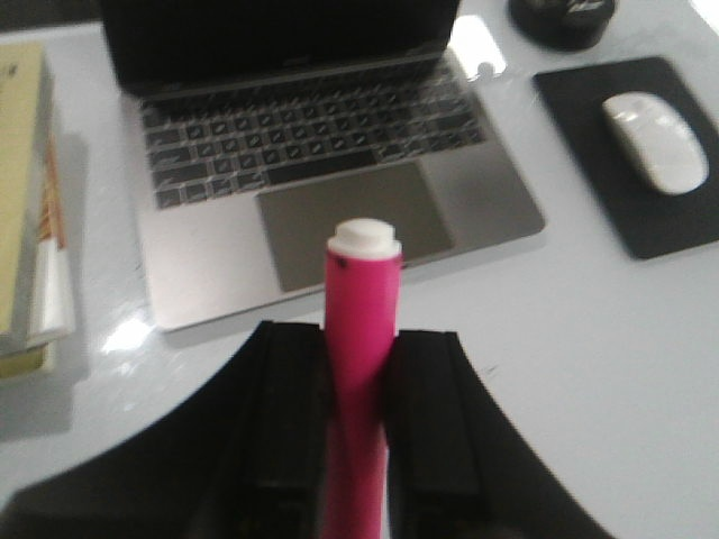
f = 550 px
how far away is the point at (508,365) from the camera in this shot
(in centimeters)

I'd estimate 39.0 centimeters.

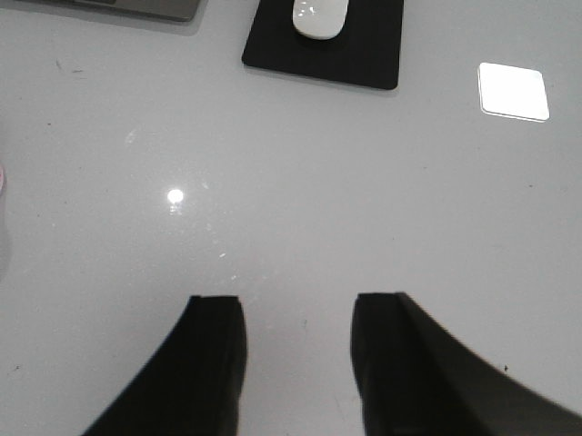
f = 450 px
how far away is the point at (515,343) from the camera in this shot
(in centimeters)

I'd estimate 33.9 centimeters.

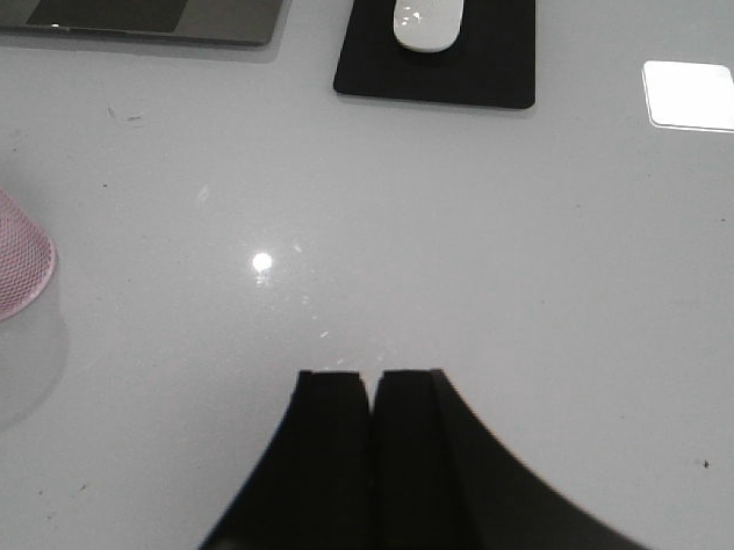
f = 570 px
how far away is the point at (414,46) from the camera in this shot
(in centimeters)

I'd estimate 47.3 centimeters.

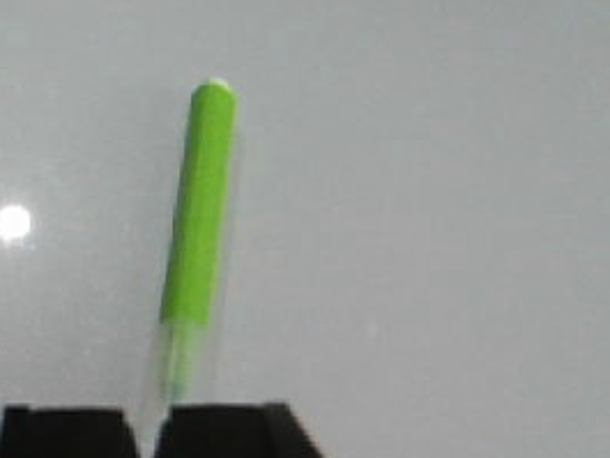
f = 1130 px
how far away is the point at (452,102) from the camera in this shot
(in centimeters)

I'd estimate 42.0 centimeters.

